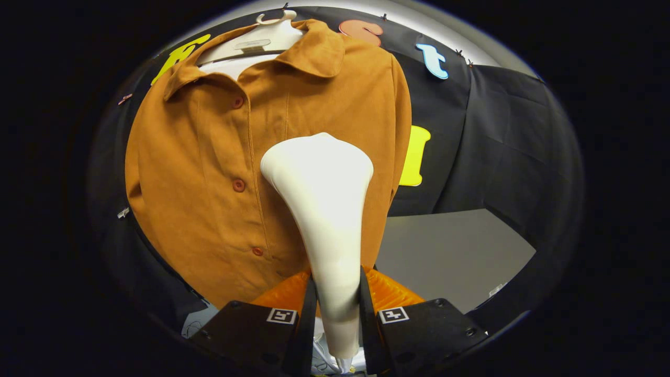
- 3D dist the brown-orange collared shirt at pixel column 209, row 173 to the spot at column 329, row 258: 15 centimeters
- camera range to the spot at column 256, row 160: 15 centimeters
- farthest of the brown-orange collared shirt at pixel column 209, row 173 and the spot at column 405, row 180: The spot at column 405, row 180
